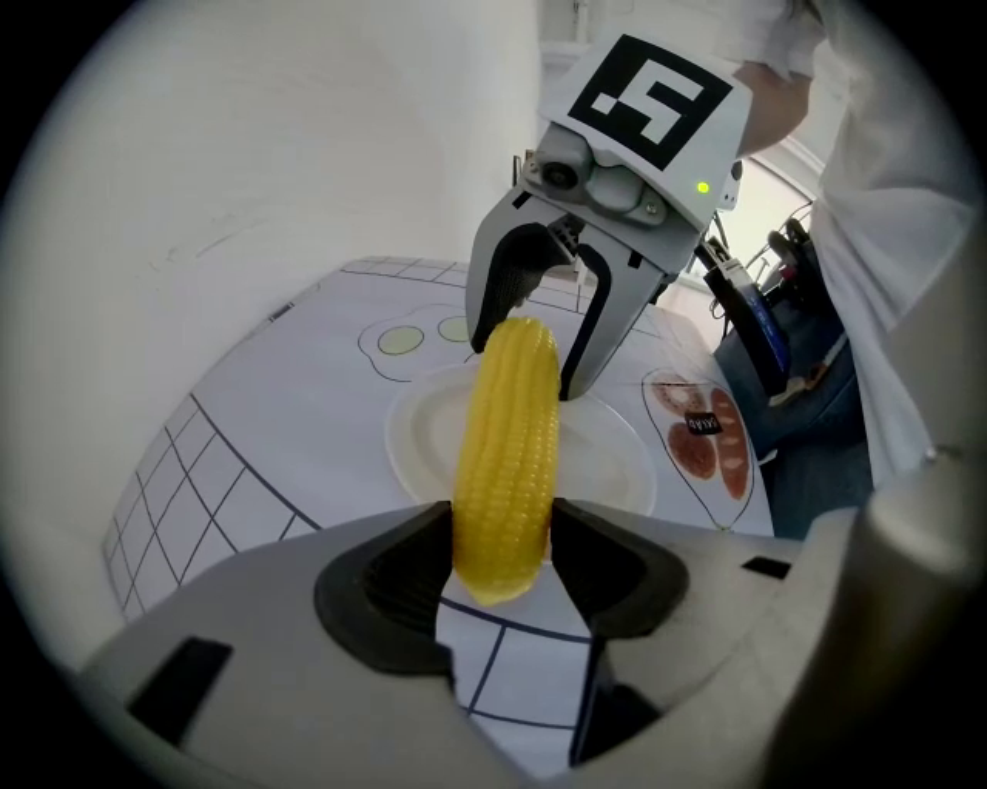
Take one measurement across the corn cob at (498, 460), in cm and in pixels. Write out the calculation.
Actual size ≈ 4.5 cm
Edge pixels: (458, 455), (557, 468)
Apparent size = √((557 - 458)² + (468 - 455)²) = 100 px
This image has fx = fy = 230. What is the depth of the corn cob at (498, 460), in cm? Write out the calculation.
Distance from the camera = focal length · actual size / apparent size = 230 · 4.5 / 100 = 10.3 cm
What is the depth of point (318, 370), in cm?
18.5
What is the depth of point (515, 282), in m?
0.155
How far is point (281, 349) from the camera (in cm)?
20.2
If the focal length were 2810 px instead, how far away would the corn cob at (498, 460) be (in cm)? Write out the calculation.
Distance from the camera = focal length · actual size / apparent size = 2810 · 4.5 / 100 = 126.5 cm
